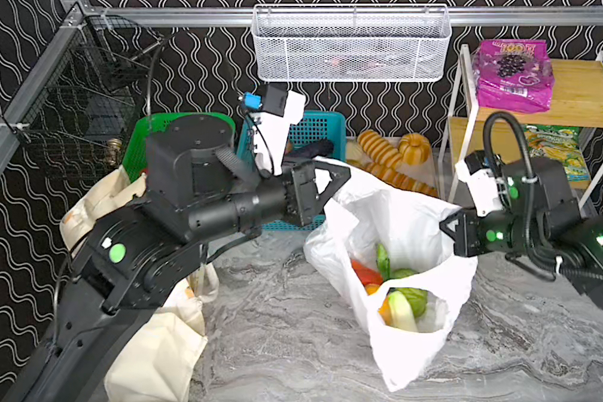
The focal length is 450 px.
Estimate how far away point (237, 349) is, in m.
0.889
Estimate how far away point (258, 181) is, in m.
0.455
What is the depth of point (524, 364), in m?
0.868
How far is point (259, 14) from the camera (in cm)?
93.0
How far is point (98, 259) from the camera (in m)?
0.376
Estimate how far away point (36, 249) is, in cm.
81.5
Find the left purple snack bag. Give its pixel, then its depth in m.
(517, 76), 0.816 m
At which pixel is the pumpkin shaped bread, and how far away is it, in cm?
(415, 148), 118.0 cm
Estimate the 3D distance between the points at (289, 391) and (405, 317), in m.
0.265
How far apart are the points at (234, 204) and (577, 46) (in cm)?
95.1
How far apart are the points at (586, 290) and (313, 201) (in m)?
0.311
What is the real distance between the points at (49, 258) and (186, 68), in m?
0.518
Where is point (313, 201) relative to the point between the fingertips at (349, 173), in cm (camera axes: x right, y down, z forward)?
-4.0, 3.3, -4.0
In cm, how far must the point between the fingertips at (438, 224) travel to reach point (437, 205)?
7.1
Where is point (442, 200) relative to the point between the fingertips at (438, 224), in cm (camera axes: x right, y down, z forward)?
-0.9, -3.9, -6.6
